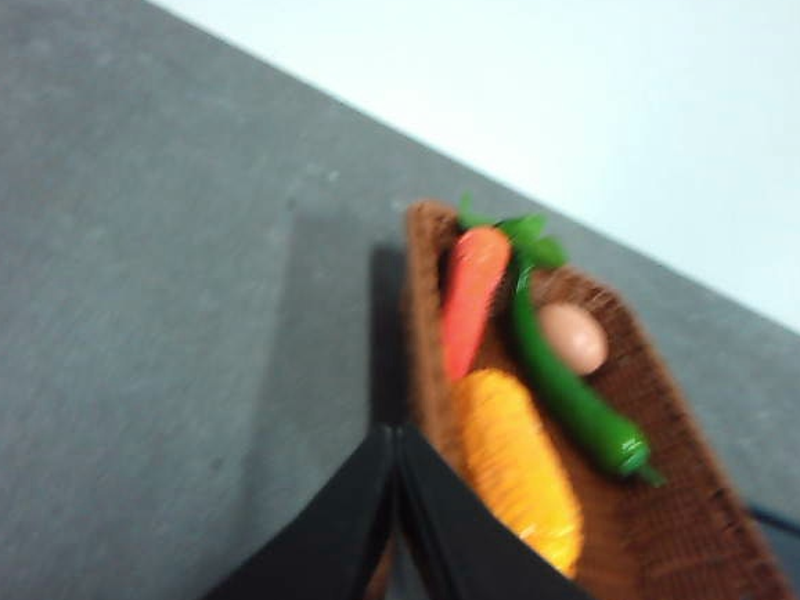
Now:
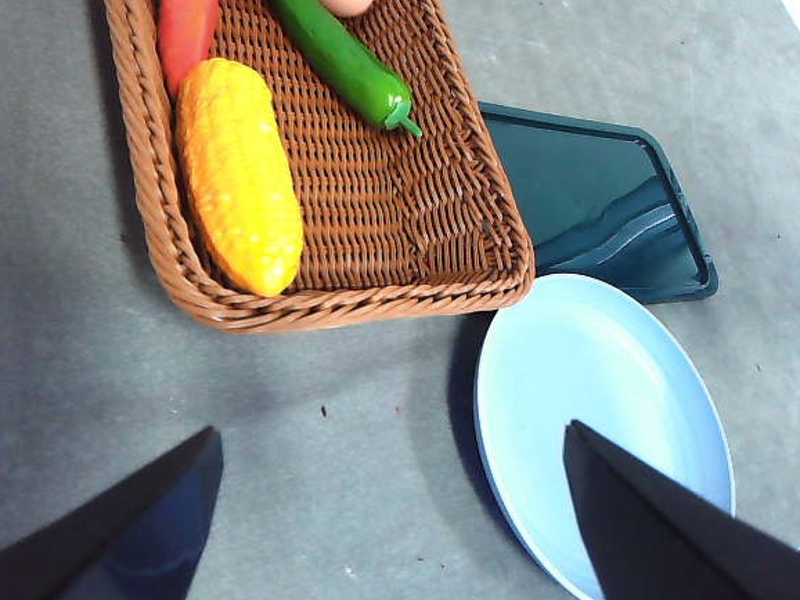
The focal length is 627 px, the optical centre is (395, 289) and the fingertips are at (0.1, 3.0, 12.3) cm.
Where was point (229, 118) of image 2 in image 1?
[506, 413]
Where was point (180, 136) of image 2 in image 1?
[456, 421]
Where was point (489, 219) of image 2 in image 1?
[748, 589]
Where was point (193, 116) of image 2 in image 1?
[468, 409]
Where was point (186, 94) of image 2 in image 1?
[460, 392]
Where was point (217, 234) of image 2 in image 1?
[499, 508]
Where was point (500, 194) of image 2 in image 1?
[758, 561]
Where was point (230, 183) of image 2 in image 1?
[512, 464]
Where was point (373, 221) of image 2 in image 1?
[602, 571]
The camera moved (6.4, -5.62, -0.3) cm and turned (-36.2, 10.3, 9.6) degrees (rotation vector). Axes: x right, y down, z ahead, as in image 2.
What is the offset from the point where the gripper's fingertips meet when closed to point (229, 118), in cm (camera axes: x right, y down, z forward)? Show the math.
Match in image 1: (506, 413)
Lens distortion: small
Corrected for the turn = (506, 413) rotated by (36.2, -10.3, -9.6) degrees = (378, -14)
Shift in x = 378 - 229 = 149 px
Pixels from centre = 378 - 395 = -17 px
Depth = (focal length * move right - pixels from centre * move ahead) / shift = (627 * 6.4 - (-17) * (-0.3)) / 149 = (4012.8 - 5.1) / 149 = 4007.7 / 149 = 26.9 cm
Right of the camera = (x - centre x) * depth / focal length = (229 - 395) * 26.9 / 627 = -7.1 cm
Down from the camera = (y - centre y) * depth / focal length = (118 - 289) * 26.9 / 627 = -7.3 cm
From the fingertips = (right, down, depth) - fingertips = (-7.1, -7.3, 26.9) - (0.1, 3.0, 12.3) = (-7.2, -10.3, 14.6) cm
If I closed now, would that point be between the fingertips? no
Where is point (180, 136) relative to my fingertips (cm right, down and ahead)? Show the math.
Match in image 1: (456, 421)
Lens distortion: small
Corrected for the turn = (456, 421) rotated by (36.2, -10.3, -9.6) degrees = (326, 4)
Shift in x = 326 - 180 = 146 px
Pixels from centre = 326 - 395 = -69 px
Depth = (focal length * move right - pixels from centre * move ahead) / shift = (627 * 6.4 - (-69) * (-0.3)) / 146 = (4012.8 - 20.7) / 146 = 3992.1 / 146 = 27.3 cm
Right of the camera = (x - centre x) * depth / focal length = (180 - 395) * 27.3 / 627 = -9.4 cm
Down from the camera = (y - centre y) * depth / focal length = (136 - 289) * 27.3 / 627 = -6.7 cm
From the fingertips = (right, down, depth) - fingertips = (-9.4, -6.7, 27.3) - (0.1, 3.0, 12.3) = (-9.5, -9.7, 15.0) cm
If I closed now, would that point be between the fingertips? no
